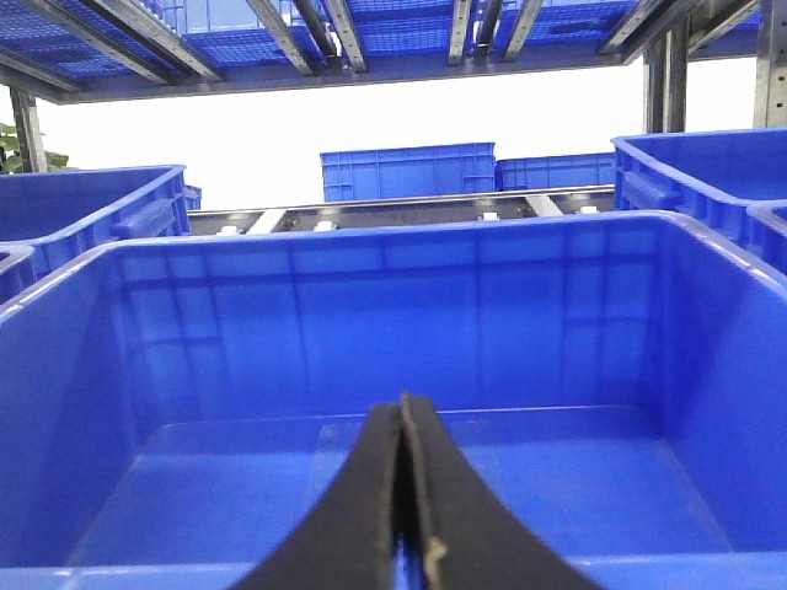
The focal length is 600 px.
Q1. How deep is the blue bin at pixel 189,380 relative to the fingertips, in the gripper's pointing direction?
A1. 13.1 in

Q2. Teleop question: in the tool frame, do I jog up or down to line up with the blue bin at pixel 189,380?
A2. down

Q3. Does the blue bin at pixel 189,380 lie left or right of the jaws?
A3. left

